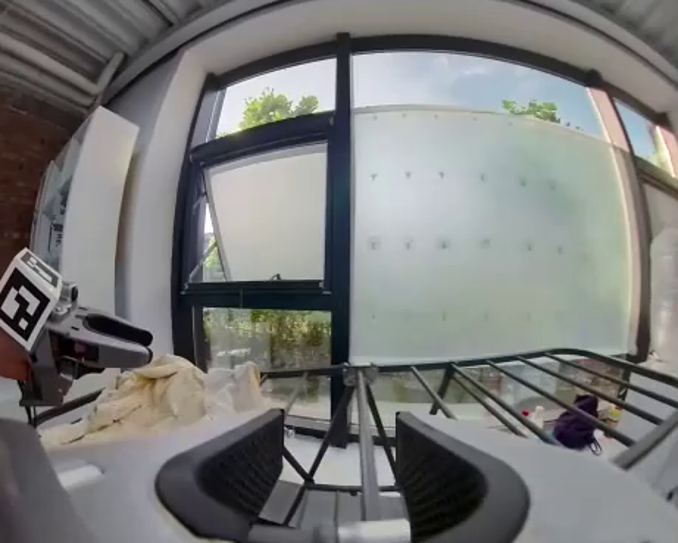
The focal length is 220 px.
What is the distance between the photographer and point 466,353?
0.841 metres

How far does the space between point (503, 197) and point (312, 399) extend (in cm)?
131.2

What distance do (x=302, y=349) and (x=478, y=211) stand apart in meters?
1.018

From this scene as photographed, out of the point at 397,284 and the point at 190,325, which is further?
the point at 190,325

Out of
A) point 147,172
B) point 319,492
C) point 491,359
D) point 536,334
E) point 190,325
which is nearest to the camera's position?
point 491,359

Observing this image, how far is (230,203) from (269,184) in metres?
0.271

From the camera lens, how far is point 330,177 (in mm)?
936

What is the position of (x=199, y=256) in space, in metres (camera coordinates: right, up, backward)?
(-0.814, 0.106, -1.197)

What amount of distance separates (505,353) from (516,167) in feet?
2.826

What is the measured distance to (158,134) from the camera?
91.3 centimetres

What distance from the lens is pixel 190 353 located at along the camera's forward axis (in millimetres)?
1087

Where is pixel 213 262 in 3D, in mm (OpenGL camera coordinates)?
(-785, 73, -1314)

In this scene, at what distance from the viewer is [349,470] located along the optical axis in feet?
2.185

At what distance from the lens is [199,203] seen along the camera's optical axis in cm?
119.2

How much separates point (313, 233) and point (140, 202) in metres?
0.866

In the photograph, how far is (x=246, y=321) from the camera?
43.20 inches

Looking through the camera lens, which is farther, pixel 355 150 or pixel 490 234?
pixel 355 150

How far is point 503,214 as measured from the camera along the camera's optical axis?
0.861 m

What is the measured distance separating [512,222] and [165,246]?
167.8 cm

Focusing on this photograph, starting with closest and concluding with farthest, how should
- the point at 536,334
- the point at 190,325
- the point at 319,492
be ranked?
the point at 319,492, the point at 536,334, the point at 190,325

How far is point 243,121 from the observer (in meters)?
1.195

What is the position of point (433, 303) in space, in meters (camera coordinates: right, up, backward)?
(0.397, -0.129, -0.892)

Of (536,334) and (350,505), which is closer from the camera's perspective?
(350,505)
